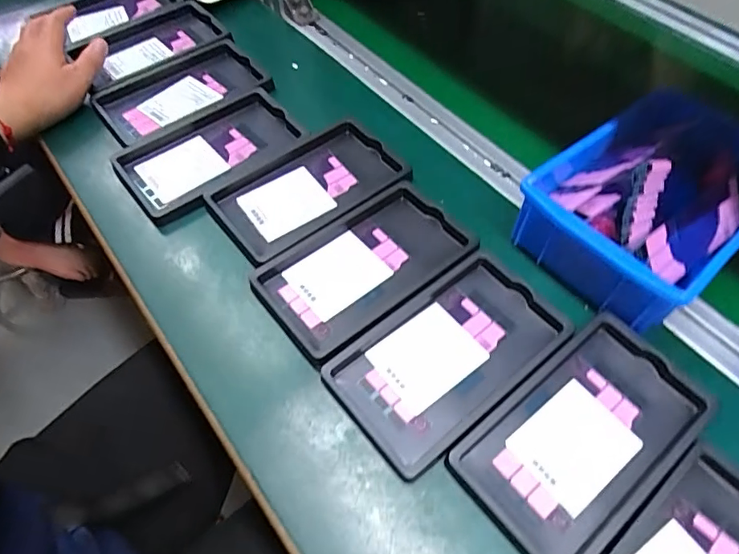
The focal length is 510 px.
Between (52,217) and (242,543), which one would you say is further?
(52,217)

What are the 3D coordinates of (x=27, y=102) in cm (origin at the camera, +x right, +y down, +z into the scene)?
(-30.6, -15.6, 45.6)

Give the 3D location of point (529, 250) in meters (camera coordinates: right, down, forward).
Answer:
(0.125, -0.021, 0.397)

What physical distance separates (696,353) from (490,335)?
14.4 cm

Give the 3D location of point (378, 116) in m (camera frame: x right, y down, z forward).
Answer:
(0.009, -0.165, 0.523)

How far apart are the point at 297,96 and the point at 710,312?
45.4cm

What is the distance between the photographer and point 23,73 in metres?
0.455

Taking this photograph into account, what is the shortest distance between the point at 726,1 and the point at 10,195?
1.384 metres

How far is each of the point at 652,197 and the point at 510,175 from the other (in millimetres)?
132

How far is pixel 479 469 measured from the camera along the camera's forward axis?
311mm

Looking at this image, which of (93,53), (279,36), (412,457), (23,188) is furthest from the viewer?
(23,188)

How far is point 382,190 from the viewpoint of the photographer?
427 millimetres

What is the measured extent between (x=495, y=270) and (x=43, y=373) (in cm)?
124.8

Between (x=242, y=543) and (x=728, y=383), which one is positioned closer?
(x=728, y=383)

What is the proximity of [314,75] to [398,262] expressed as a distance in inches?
10.19

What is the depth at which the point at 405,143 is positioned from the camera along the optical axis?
0.513 meters

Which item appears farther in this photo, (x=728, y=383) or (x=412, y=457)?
(x=728, y=383)

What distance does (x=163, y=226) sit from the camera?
1.392ft

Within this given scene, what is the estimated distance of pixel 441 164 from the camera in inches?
19.09

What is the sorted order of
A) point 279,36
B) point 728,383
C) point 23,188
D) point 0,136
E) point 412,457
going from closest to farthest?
point 412,457 < point 728,383 < point 0,136 < point 279,36 < point 23,188

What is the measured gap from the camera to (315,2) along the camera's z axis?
2.119 feet

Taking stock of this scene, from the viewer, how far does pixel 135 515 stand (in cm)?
41.1

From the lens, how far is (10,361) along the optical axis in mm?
1217
